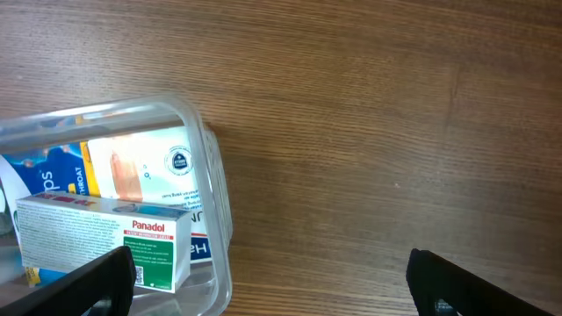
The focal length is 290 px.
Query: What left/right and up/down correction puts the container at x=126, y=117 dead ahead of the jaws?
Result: left by 111 millimeters, up by 12 millimeters
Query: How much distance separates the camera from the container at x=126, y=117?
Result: about 206 millimeters
